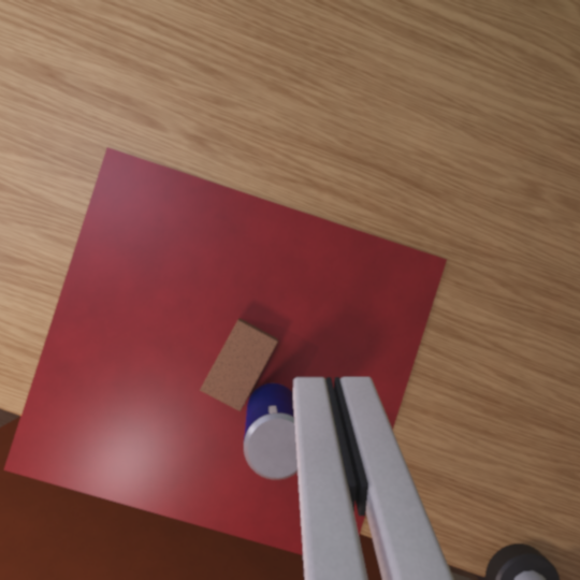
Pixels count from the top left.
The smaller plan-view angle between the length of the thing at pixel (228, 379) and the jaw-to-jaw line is 61°.
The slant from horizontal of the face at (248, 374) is 0°.
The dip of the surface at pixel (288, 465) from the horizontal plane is 0°.
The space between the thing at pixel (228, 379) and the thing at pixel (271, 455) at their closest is 0.5 cm.
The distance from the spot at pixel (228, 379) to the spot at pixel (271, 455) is 11.7 cm.
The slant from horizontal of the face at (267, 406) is 90°.
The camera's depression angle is 85°.
